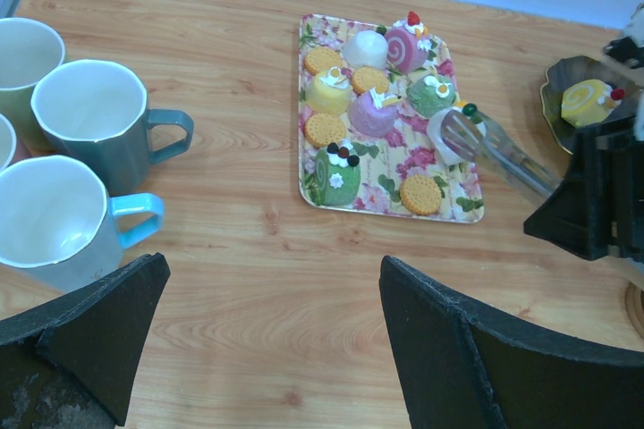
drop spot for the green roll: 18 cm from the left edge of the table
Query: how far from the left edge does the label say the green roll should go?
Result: the label says it should go 18 cm from the left edge.
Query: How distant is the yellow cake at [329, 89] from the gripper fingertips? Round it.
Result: 35 centimeters
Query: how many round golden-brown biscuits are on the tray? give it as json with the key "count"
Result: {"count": 4}
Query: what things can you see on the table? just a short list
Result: mugs, floral tray, little cakes, biscuits, tongs, dark bowl
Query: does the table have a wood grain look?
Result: yes, it does
